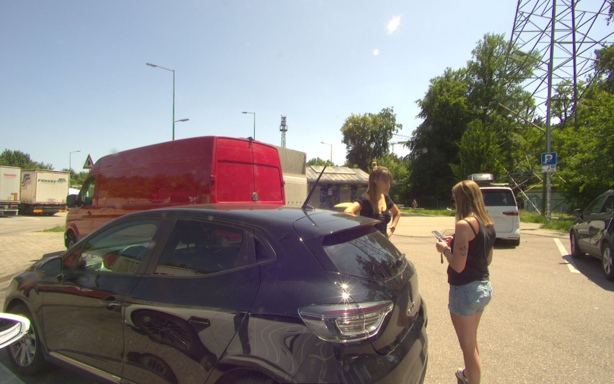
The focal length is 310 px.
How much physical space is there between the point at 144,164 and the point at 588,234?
9.56 metres

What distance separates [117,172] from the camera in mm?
6756

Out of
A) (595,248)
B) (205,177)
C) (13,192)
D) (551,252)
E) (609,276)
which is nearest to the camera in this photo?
(205,177)

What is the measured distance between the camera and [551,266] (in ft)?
23.1

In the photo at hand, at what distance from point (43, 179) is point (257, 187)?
31.3 meters

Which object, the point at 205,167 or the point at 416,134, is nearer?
the point at 205,167

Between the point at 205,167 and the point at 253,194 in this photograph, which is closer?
the point at 205,167

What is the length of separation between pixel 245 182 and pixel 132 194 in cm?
255

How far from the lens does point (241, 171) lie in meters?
5.31

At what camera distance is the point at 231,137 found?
5268 millimetres

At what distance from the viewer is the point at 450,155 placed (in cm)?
5168

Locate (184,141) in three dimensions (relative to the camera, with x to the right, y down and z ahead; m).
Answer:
(-2.11, -0.93, 5.40)

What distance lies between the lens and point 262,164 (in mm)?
5729

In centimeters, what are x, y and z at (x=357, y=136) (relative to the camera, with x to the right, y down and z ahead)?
(979, -1165, 6157)

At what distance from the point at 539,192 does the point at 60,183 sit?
4997cm

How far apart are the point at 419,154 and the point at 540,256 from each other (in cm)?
4968

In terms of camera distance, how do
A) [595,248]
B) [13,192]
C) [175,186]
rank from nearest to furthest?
[175,186] → [595,248] → [13,192]

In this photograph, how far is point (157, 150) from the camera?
5874mm

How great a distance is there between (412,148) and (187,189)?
52.6 m

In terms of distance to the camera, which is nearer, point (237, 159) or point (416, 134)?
point (237, 159)

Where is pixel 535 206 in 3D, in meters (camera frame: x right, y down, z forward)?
(22.98, 0.85, 31.60)

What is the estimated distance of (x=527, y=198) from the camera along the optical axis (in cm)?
3863

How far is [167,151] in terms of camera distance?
18.6 feet
